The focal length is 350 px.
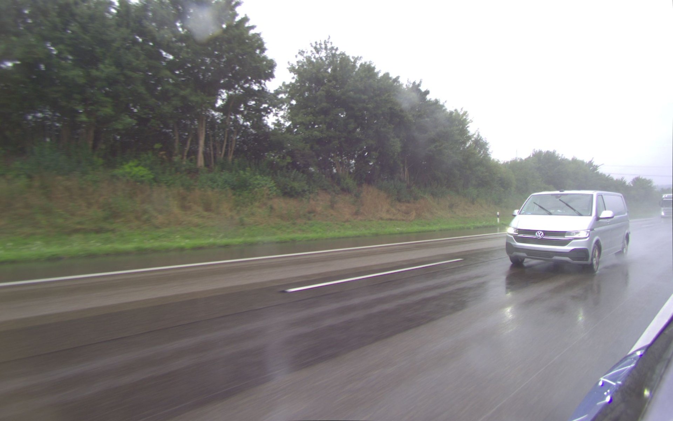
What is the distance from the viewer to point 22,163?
14106 millimetres

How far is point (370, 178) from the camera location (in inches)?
1199

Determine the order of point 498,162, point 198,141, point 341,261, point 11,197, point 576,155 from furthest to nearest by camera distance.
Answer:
point 576,155
point 498,162
point 198,141
point 11,197
point 341,261

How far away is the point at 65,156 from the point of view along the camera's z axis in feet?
49.7

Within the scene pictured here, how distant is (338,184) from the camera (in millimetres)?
26993

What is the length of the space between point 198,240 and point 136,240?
230cm

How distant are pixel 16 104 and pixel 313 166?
50.7 ft

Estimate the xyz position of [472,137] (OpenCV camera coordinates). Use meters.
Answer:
(14.61, -6.87, 36.25)

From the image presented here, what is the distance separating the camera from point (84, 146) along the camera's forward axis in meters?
16.9

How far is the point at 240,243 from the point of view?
13960 mm

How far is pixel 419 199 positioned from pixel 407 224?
5.79m

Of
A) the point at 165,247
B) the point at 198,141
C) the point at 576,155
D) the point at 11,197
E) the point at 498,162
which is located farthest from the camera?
the point at 576,155

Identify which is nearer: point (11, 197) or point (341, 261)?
point (341, 261)

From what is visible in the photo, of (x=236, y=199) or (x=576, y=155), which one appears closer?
(x=236, y=199)

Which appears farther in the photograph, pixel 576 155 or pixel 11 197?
pixel 576 155

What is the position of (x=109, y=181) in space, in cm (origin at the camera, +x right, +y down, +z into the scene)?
(-1014, -111, 1587)

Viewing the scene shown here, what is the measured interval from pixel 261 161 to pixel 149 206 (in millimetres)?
7976

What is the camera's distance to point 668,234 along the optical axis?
1570 cm

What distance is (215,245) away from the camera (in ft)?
43.6

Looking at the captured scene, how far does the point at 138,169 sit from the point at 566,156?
200ft

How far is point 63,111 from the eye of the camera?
1693 centimetres

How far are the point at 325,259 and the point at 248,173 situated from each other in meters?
13.2

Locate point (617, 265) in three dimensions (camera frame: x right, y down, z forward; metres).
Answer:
(7.21, 1.43, 8.77)
